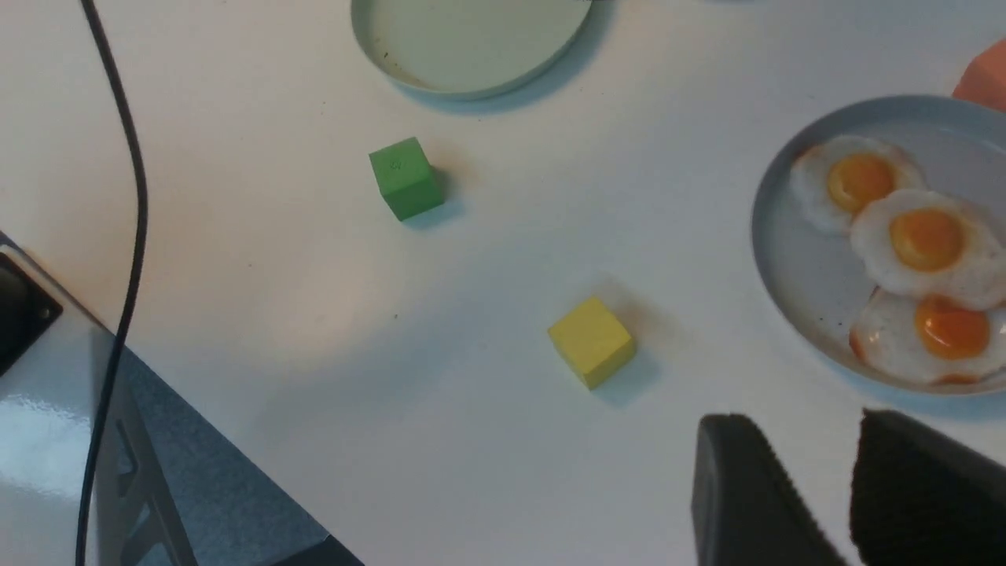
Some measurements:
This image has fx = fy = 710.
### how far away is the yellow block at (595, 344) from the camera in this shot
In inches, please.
The camera sees the yellow block at (595, 344) at a depth of 16 inches.

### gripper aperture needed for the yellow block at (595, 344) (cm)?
From the image, the width of the yellow block at (595, 344) is estimated at 4 centimeters.

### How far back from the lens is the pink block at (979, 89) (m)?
The pink block at (979, 89) appears at a camera distance of 0.43 meters.

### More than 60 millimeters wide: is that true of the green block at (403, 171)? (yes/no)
no

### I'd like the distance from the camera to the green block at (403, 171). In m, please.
The depth of the green block at (403, 171) is 0.46 meters.

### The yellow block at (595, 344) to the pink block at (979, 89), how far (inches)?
The segment joining the yellow block at (595, 344) and the pink block at (979, 89) has a length of 11 inches.

